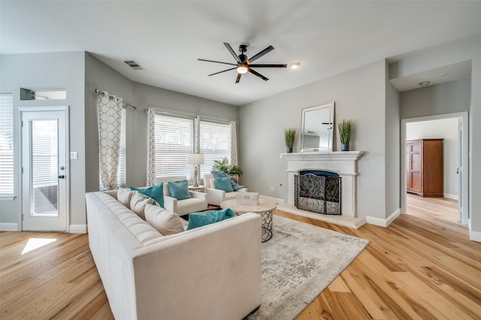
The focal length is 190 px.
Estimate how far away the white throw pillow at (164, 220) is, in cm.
136.2
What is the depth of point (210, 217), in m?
1.43
